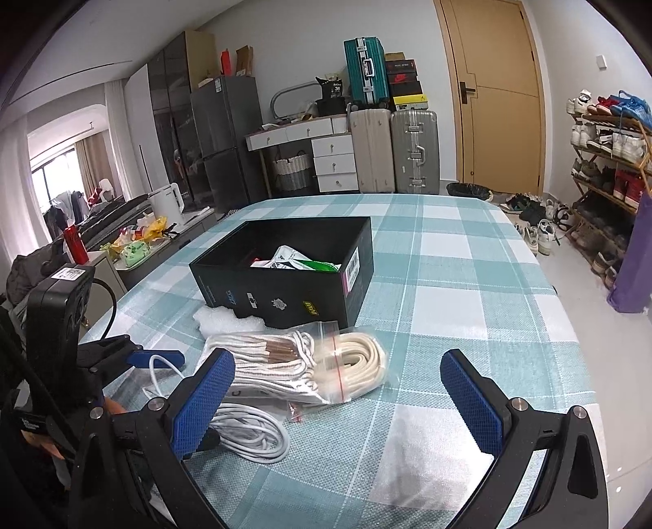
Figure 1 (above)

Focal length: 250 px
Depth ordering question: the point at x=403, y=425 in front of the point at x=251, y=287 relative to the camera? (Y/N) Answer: Y
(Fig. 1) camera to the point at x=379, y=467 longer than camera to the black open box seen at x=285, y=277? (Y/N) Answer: N
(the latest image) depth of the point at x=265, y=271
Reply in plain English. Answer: The point at x=265, y=271 has a depth from the camera of 8.1 inches.
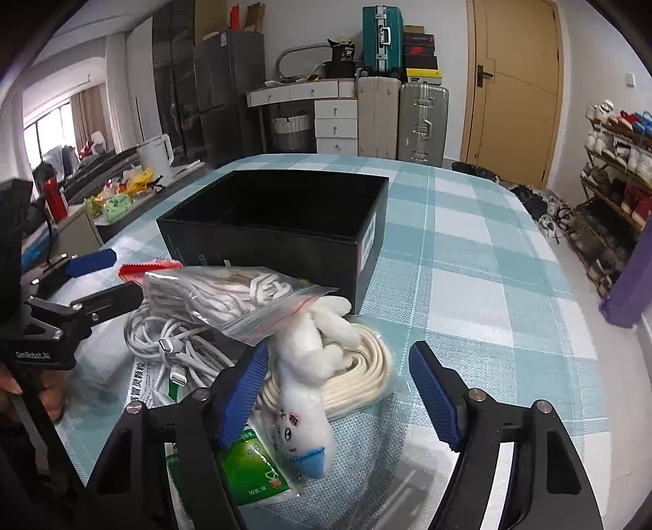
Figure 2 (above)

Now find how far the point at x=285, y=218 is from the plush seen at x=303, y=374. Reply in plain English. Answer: Straight-line distance, the plush seen at x=303, y=374 to the point at x=285, y=218: 7.9 inches.
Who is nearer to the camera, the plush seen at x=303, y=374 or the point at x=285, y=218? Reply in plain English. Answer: The nearer to the camera, of the plush seen at x=303, y=374 and the point at x=285, y=218, is the plush seen at x=303, y=374.
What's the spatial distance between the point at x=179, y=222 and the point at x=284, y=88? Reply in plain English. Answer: The real-world distance between the point at x=179, y=222 and the point at x=284, y=88 is approximately 79.6 inches.
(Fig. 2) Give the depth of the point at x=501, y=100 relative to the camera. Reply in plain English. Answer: From the lens, the point at x=501, y=100 is about 53.2 inches away.
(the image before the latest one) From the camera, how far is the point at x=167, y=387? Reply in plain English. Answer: The depth of the point at x=167, y=387 is 7.5 inches.
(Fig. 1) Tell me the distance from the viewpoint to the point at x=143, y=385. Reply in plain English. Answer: The camera is separated from the point at x=143, y=385 by 7.5 inches.
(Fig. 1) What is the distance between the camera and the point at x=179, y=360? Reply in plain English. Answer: Looking through the camera, the point at x=179, y=360 is about 7.9 inches away.
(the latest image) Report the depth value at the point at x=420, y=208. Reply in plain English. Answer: Looking through the camera, the point at x=420, y=208 is about 12.8 inches away.
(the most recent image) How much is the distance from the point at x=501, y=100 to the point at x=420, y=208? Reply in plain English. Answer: As the crow flies, the point at x=501, y=100 to the point at x=420, y=208 is 85.4 inches.
